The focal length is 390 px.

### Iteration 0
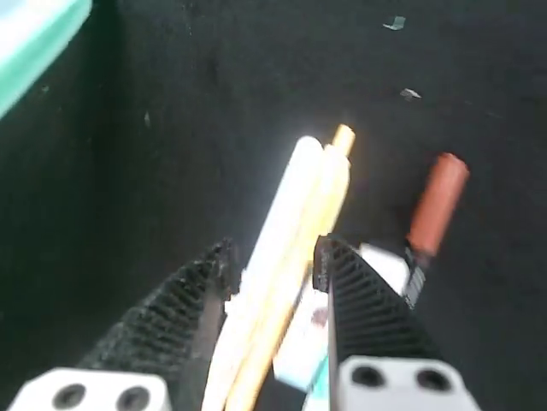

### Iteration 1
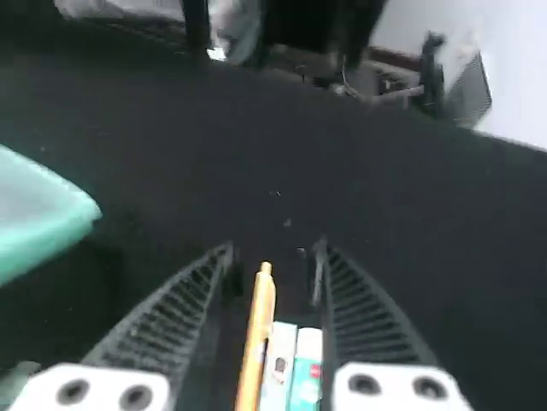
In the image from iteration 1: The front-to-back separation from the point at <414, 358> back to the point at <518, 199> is 29.6 cm.
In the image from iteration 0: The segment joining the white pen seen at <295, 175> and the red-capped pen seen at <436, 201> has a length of 6.4 cm.

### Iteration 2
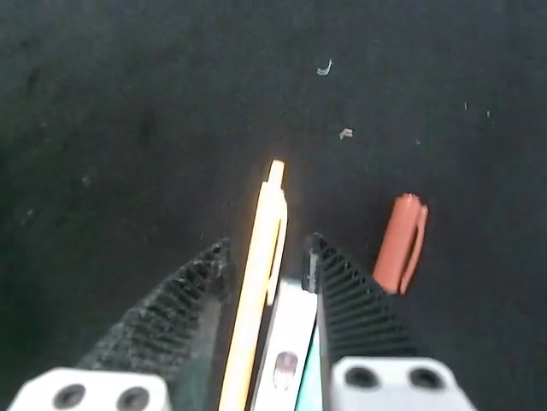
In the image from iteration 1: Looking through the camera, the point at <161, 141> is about 36.6 cm away.
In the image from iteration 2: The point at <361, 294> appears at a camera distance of 10.4 cm.
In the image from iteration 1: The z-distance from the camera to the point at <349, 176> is 37.1 cm.
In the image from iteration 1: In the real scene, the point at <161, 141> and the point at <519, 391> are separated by 35.5 cm, point to point.
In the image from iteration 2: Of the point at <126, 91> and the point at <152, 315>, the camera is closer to the point at <152, 315>.
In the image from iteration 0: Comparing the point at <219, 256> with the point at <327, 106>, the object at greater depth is the point at <327, 106>.
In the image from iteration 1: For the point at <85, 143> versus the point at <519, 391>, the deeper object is the point at <85, 143>.
